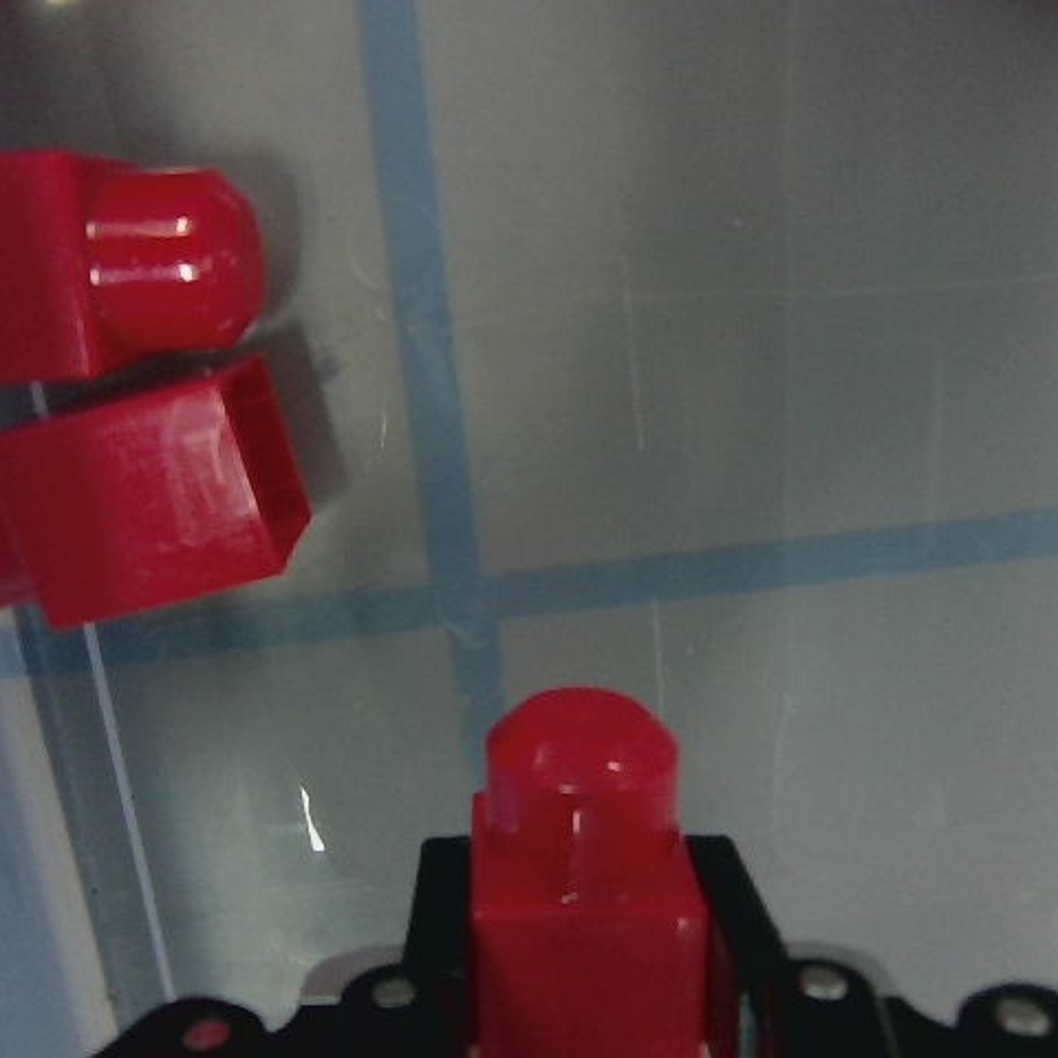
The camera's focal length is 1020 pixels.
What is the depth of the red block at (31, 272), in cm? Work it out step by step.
Real size: about 3.1 cm
Edges: (25, 154), (38, 380)
Size in pixels = sqrt((38 - 25)^2 + (380 - 154)^2) = 226 px
Depth = focal length * real size / size in pixels = 1020 * 3.1 / 226 = 14.0 cm
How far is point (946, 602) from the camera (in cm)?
20.6
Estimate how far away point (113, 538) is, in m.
0.151
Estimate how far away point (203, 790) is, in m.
0.207
